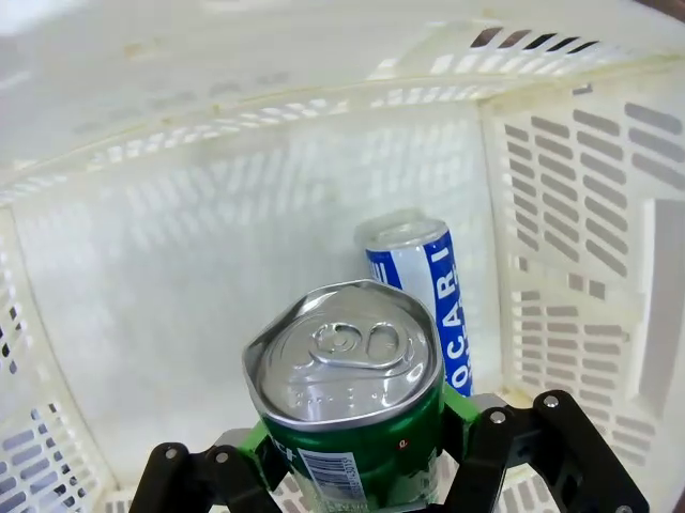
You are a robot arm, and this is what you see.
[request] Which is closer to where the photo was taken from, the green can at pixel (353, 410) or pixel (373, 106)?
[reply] the green can at pixel (353, 410)
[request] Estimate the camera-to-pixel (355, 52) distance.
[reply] roughly 9.9 cm
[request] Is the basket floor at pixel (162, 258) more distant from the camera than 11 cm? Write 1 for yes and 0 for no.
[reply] 1
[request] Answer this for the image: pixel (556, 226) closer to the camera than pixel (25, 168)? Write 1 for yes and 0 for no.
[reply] 0
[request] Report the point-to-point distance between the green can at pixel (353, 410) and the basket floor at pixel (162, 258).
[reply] roughly 18.0 cm
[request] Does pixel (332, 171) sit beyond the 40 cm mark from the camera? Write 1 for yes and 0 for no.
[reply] 0
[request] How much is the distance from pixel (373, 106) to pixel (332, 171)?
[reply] roughly 4.8 cm
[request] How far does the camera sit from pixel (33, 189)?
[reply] roughly 17.8 cm
